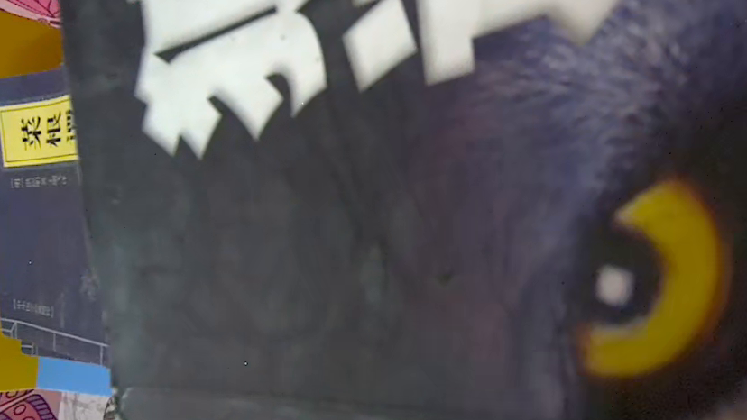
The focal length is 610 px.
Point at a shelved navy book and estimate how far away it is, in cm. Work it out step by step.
Pixel: (26, 123)
Opposite edges: (17, 77), (57, 358)
Apparent size = sqrt((57 - 17)^2 + (358 - 77)^2) = 284 px
True size: about 13.4 cm
Depth = focal length * true size / apparent size = 610 * 13.4 / 284 = 28.8 cm
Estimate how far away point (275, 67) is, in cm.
9.7
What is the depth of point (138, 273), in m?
0.12
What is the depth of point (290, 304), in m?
0.10
